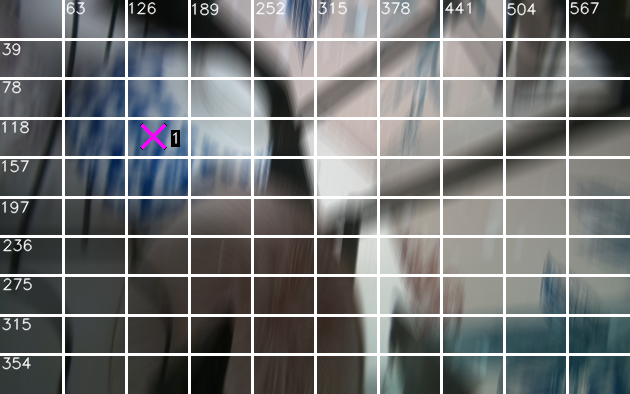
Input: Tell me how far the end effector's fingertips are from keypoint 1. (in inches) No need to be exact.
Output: 4 inches
